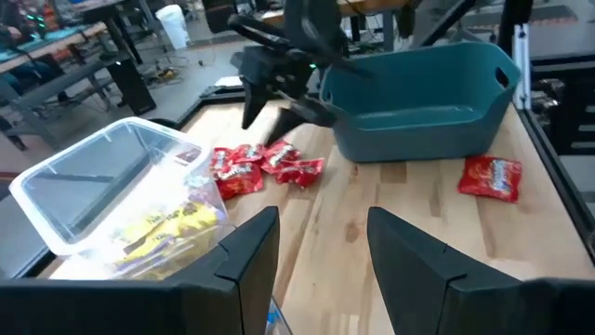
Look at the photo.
Find the distance between the spot at (x=25, y=140) and the camera. Answer in meters. Roughly is fine. Format: JSON
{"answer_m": 3.4}

does the spot at (x=554, y=124) sit closer to the lens than the spot at (x=16, y=140) does
Format: JSON
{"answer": true}

So how far away from us is the spot at (x=130, y=234) in this picture, in meters? Roughly is fine. Format: JSON
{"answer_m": 0.3}

How far off is the spot at (x=94, y=127) from whoever took this picture, in meters? Roughly is fine. Format: JSON
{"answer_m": 3.3}

distance from camera to the spot at (x=138, y=99), in meters? Roughly is fine. Format: JSON
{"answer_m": 3.3}

what is distance of the spot at (x=191, y=91) to the camera
Answer in meters. Roughly is fine. Format: JSON
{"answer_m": 3.5}

